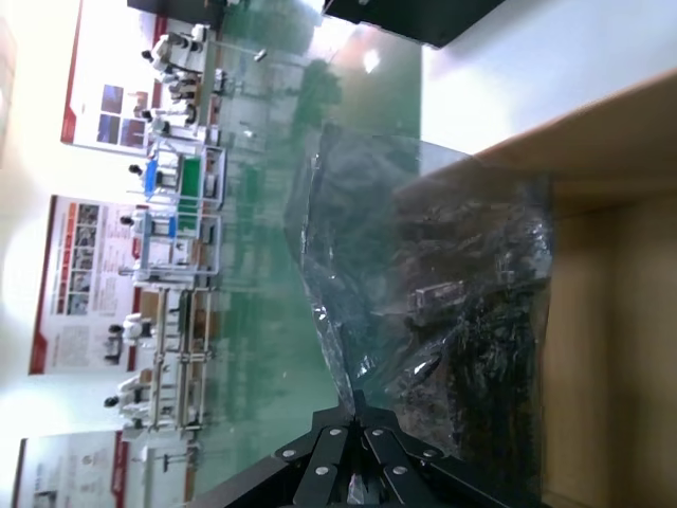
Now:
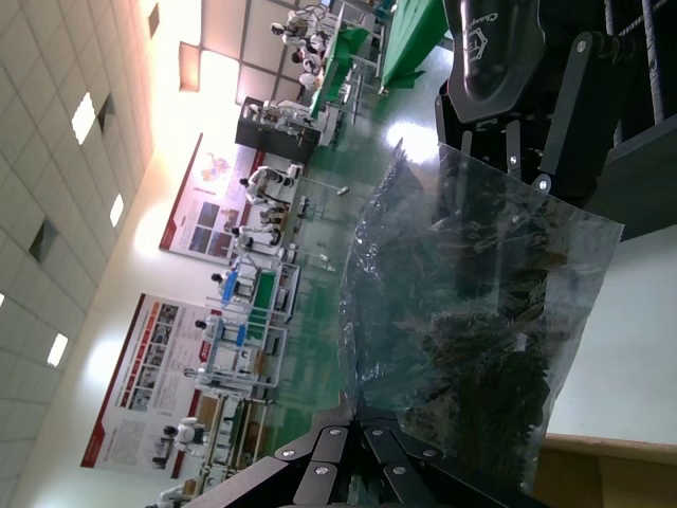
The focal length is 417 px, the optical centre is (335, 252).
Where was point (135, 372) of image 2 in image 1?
[65, 278]
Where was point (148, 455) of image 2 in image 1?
[99, 354]
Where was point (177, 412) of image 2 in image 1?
[120, 311]
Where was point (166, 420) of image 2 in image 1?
[110, 320]
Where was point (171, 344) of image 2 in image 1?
[99, 245]
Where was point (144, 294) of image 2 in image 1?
[55, 195]
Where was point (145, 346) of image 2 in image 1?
[70, 251]
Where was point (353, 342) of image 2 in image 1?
moved
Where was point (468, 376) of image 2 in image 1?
moved
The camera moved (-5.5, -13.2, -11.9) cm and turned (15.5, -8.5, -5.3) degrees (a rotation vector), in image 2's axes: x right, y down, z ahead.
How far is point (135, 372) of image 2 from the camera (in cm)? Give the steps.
Match in image 1: (65, 278)
Lens distortion: small
Without the rotation = (65, 278) rotated by (-15.5, 8.5, 5.3) degrees = (130, 367)
Parallax in x = 130 - 135 = -5 px, too small to triangulate
Estimated depth ~ 690.3 cm
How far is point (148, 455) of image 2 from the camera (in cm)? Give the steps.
Match in image 1: (99, 354)
Lens distortion: small
Without the rotation = (99, 354) rotated by (-15.5, 8.5, 5.3) degrees = (143, 451)
Parallax in x = 143 - 148 = -5 px, too small to triangulate
Estimated depth ~ 664.1 cm
